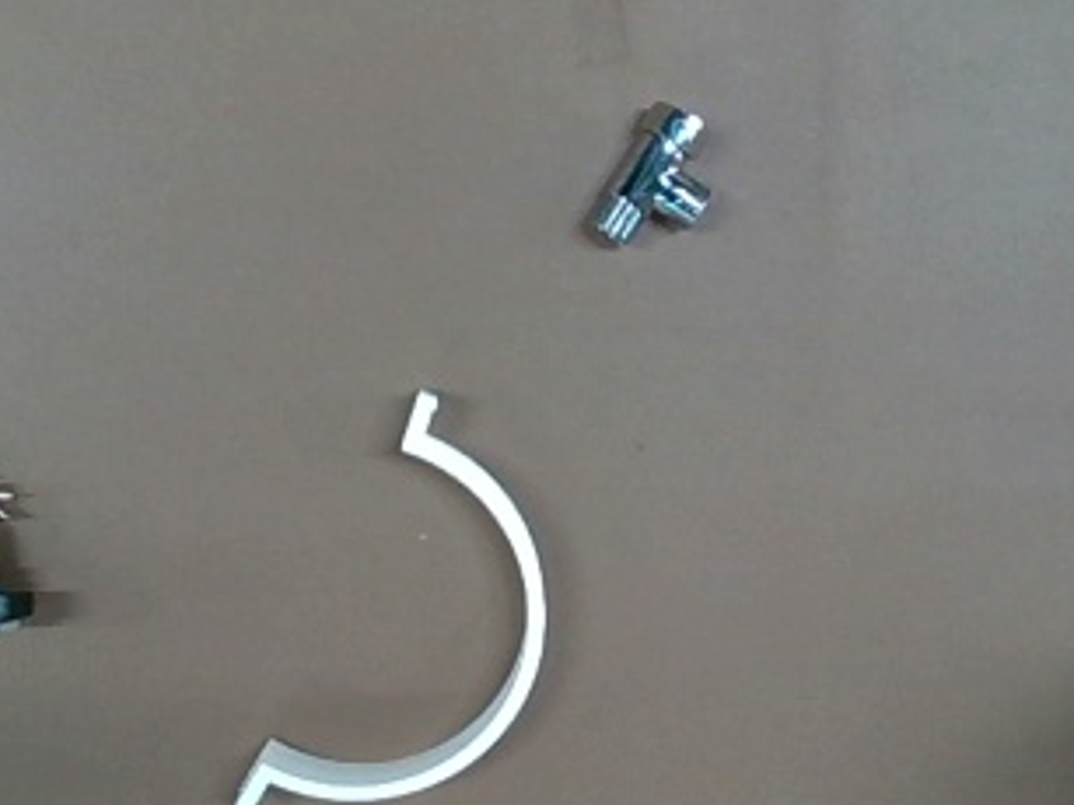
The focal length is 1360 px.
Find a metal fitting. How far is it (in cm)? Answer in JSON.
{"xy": [655, 190], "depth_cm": 55.4}
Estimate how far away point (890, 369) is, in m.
0.576
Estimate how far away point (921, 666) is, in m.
0.590
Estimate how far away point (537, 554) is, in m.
0.584
